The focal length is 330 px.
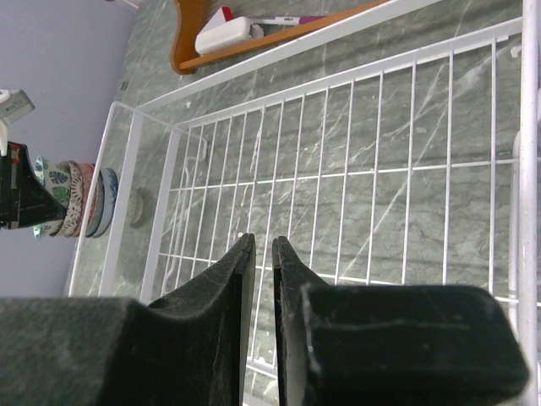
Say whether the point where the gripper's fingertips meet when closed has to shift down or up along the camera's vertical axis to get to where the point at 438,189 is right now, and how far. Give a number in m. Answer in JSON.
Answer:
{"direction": "up", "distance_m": 0.026}

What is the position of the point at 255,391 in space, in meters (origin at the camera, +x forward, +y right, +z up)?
(0.347, -0.022, -0.200)

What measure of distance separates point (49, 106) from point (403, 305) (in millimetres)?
855

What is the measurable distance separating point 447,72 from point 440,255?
156mm

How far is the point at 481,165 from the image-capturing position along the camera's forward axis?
25.3 centimetres

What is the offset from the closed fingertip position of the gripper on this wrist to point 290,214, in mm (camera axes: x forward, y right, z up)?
(212, 18, 2)

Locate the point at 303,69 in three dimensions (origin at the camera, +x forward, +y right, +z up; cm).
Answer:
(39.1, 3.2, 15.4)

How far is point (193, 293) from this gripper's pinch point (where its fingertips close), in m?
0.071

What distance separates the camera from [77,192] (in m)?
0.466

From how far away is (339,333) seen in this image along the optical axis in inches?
1.22

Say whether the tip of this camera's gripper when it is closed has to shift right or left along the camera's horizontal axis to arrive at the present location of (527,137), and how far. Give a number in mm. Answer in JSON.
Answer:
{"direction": "right", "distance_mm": 94}

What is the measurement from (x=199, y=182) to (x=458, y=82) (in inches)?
13.41

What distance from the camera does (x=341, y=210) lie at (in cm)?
32.3

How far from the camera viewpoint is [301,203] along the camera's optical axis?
0.356 m

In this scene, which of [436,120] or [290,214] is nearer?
[436,120]

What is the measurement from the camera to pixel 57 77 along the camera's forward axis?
70.3 centimetres

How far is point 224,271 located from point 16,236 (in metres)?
0.793

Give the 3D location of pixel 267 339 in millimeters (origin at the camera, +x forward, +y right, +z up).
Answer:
(47, -1, -20)

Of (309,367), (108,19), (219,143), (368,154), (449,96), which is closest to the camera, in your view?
(309,367)

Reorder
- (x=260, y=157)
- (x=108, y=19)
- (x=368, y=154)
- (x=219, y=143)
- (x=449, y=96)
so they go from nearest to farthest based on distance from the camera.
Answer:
(x=449, y=96) → (x=368, y=154) → (x=260, y=157) → (x=219, y=143) → (x=108, y=19)

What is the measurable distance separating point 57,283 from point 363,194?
759mm

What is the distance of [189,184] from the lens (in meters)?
0.496

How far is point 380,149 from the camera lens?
30.9 centimetres

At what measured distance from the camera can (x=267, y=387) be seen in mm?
338

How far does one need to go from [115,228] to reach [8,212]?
0.375 ft

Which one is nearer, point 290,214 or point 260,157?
point 290,214

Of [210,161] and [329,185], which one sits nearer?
[329,185]
